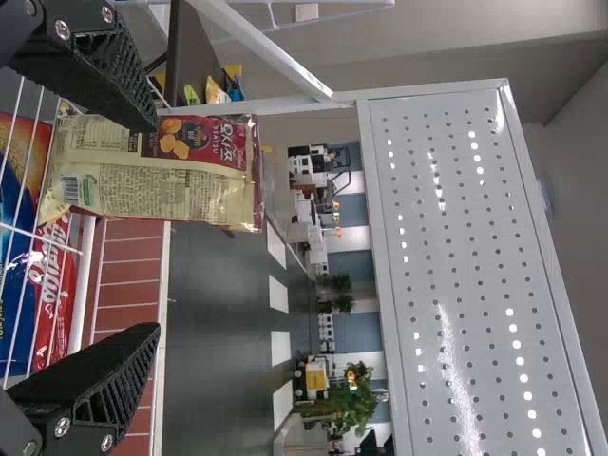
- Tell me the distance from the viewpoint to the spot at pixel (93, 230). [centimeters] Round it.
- roughly 45 centimeters
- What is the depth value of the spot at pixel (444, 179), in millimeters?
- roughly 428 millimeters
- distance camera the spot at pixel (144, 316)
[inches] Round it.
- roughly 17 inches
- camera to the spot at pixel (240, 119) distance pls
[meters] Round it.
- roughly 0.47 meters
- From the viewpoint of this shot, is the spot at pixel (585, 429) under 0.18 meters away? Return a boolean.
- false
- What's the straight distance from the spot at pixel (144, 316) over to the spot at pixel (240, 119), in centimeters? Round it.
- roughly 26 centimeters
